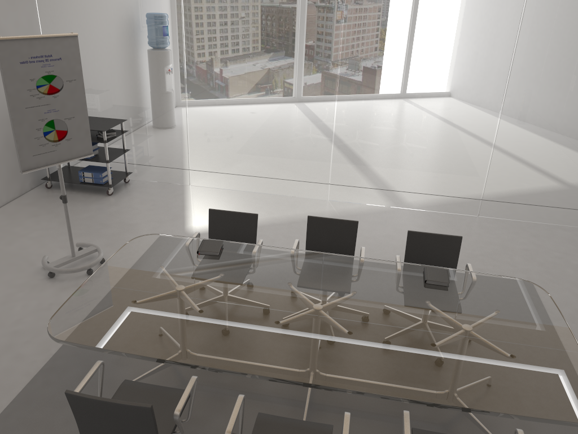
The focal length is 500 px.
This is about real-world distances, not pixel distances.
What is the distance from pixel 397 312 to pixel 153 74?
4.57 metres

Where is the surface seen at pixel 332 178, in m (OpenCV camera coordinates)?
(0.56, -0.49, 6.37)

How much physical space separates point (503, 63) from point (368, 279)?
11.3ft

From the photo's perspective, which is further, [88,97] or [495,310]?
[88,97]

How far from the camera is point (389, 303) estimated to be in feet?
10.4

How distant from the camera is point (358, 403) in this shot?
337 cm

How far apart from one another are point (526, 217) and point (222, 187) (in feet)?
12.7

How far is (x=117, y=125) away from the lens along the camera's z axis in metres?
6.60

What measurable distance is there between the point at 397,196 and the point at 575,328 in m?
2.62

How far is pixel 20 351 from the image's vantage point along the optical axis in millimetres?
3696

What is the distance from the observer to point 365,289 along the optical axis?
3.32 m

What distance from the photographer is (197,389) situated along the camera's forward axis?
135 inches

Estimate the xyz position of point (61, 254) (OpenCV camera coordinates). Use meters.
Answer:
(-2.27, 0.37, 4.98)

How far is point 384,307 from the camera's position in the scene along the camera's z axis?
314 cm

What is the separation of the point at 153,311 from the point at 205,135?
380cm

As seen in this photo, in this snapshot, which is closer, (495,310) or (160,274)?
(495,310)

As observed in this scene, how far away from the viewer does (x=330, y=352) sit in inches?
108

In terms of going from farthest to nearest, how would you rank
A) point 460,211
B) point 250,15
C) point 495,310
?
point 460,211, point 250,15, point 495,310

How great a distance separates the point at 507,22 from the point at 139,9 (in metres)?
4.16

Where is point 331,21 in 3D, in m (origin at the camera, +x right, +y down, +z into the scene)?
(0.48, -2.19, 5.61)

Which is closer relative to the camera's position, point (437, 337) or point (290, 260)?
point (437, 337)

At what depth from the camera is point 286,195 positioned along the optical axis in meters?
6.58

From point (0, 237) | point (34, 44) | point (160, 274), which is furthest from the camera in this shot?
point (0, 237)
